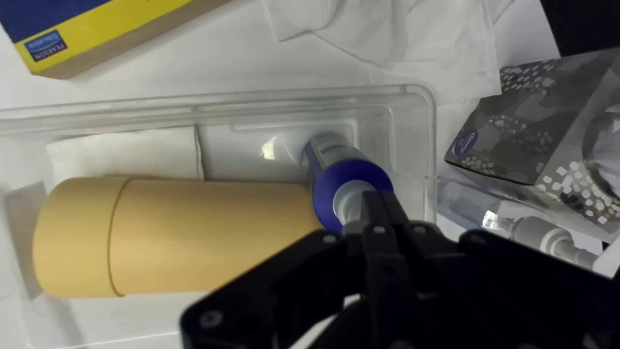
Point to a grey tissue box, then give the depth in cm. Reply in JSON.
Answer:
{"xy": [528, 117], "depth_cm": 28.9}

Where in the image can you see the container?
(290, 94)

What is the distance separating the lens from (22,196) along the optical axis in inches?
11.22

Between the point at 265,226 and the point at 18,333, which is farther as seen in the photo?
the point at 18,333

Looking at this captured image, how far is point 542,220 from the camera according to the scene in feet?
0.880

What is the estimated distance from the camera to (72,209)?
254 mm

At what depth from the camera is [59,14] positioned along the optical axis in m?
0.261

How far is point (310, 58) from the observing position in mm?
337

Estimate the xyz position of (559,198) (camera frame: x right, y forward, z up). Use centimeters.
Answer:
(17.6, 25.4, -1.6)

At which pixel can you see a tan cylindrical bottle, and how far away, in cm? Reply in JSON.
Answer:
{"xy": [193, 237], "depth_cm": 26.1}

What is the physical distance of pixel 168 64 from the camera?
0.319 metres

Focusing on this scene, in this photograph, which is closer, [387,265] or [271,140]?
[387,265]

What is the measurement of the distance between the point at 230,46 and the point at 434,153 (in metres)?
0.204

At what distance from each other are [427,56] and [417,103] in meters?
0.117

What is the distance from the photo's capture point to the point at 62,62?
269 mm

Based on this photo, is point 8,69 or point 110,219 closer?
point 110,219

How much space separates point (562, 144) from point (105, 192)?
1.089 ft

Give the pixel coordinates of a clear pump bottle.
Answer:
(547,237)

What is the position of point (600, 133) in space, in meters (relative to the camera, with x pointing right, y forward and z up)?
(0.199, 0.246, 0.029)

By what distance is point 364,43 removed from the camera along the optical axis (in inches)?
13.13

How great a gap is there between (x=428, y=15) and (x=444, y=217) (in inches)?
8.05
